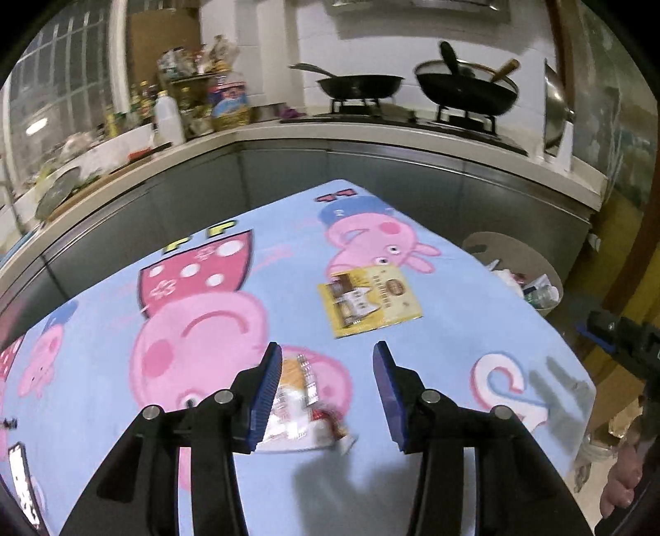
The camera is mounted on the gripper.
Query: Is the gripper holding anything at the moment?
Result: No, its jaws are open with nothing held between them.
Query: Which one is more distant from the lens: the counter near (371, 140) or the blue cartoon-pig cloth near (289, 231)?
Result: the counter
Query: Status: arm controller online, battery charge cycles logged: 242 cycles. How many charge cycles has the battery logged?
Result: 242 cycles
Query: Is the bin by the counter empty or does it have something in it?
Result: It has some rubbish in it.
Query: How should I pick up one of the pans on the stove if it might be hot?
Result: By its handle, with a mitt
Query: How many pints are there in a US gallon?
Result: 8 pints
